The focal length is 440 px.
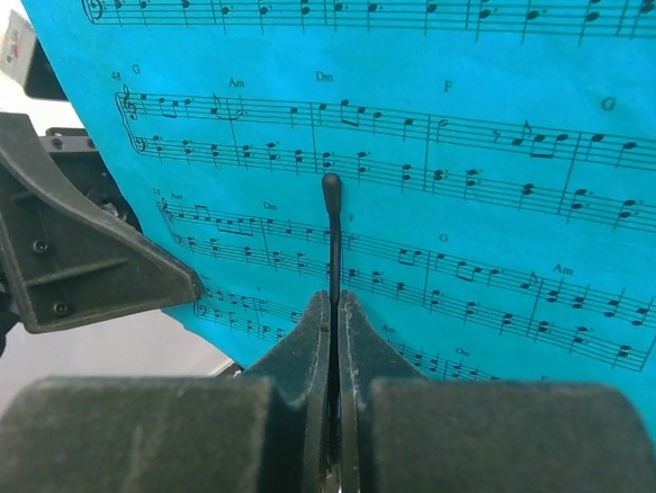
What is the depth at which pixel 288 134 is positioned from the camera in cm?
13.2

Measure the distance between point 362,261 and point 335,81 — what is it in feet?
0.19

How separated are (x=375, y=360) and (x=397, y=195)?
5.7 centimetres

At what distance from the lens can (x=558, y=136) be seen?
4.02 inches

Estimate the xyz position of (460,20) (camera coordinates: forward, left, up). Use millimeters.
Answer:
(97, -30, 51)

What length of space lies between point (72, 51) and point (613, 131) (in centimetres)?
16.1

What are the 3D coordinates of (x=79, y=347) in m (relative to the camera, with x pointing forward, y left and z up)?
(0.687, 0.384, -0.156)

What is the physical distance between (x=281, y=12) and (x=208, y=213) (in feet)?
0.26

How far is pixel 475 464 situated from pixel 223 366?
84.1 centimetres

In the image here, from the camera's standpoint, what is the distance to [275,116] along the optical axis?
0.429ft

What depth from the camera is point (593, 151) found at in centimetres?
10.1

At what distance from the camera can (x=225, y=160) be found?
148mm

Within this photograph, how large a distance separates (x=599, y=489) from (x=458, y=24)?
0.10 meters

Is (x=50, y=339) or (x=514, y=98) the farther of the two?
(x=50, y=339)

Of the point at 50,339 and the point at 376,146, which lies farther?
the point at 50,339

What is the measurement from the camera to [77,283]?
20.6 centimetres

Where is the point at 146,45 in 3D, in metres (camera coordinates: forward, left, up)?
(0.134, 0.055, 0.061)

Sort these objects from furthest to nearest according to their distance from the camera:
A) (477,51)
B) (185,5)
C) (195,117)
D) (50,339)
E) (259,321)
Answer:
(50,339) → (259,321) → (195,117) → (185,5) → (477,51)

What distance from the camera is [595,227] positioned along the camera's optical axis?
0.11m

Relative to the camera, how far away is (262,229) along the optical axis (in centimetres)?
16.0

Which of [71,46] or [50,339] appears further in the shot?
[50,339]

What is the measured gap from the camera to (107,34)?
0.447ft

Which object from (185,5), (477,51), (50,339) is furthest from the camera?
(50,339)
